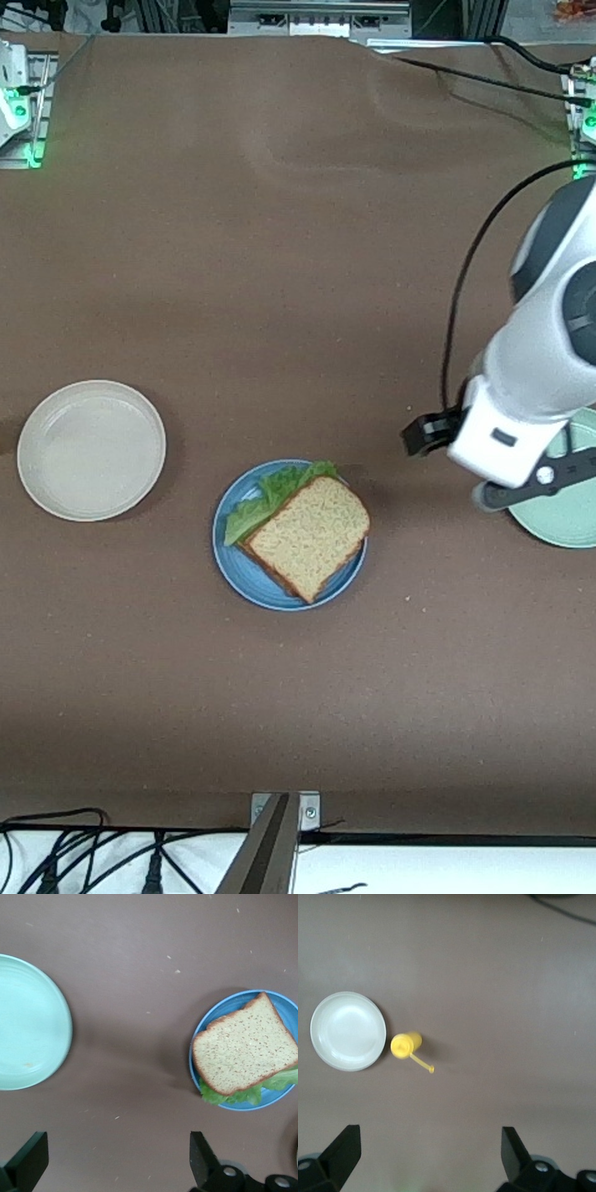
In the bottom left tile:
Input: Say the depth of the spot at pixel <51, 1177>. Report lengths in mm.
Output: Close to 421 millimeters.
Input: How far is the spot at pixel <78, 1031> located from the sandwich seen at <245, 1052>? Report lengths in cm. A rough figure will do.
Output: Close to 25 centimeters.
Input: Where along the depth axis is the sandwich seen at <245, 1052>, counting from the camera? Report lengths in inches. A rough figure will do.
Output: 14 inches or so.
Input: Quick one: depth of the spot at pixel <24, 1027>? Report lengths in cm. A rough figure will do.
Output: Maybe 35 centimeters.
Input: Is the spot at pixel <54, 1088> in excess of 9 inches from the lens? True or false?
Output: true
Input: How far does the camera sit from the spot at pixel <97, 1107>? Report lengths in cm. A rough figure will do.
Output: Roughly 40 centimeters.
